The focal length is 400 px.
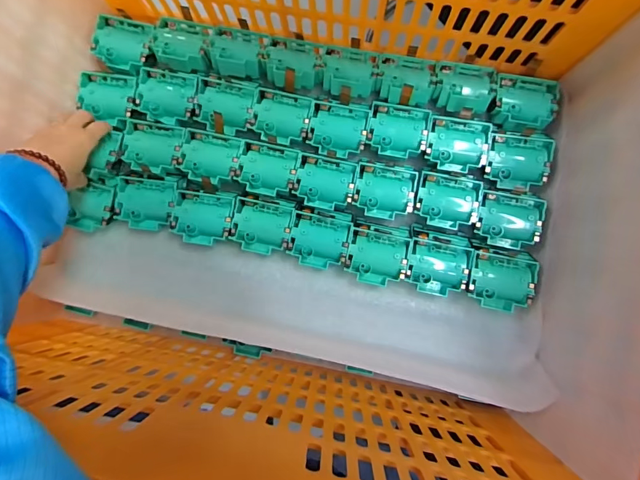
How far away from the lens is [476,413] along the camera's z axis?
19.30 inches

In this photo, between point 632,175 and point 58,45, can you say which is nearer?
point 632,175

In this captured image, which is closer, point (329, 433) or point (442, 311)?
point (329, 433)

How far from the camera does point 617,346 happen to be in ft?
1.12

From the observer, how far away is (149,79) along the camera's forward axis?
51.6cm

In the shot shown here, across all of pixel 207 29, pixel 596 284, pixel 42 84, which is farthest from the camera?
pixel 207 29

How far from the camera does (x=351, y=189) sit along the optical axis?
0.50m

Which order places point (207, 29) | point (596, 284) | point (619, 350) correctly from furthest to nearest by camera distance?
point (207, 29) > point (596, 284) > point (619, 350)

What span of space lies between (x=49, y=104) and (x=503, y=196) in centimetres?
55.2

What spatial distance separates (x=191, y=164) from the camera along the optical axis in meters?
0.50

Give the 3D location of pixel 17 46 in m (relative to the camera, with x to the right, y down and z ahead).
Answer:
(-0.316, -0.202, 0.421)

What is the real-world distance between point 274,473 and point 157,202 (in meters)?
0.36

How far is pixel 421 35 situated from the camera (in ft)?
1.57

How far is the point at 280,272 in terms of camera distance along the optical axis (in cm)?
52.5

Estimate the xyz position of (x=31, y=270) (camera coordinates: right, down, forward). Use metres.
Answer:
(-0.237, 0.025, 0.332)

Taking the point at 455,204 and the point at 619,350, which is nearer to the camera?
the point at 619,350

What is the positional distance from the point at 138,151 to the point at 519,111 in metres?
0.47

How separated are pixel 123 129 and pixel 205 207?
0.15m

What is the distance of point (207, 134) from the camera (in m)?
0.52

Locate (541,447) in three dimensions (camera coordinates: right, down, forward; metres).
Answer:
(0.224, 0.210, 0.409)

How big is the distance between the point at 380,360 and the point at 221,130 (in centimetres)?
34.2

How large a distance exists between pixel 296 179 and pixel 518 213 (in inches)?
10.55

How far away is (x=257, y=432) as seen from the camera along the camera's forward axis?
324mm
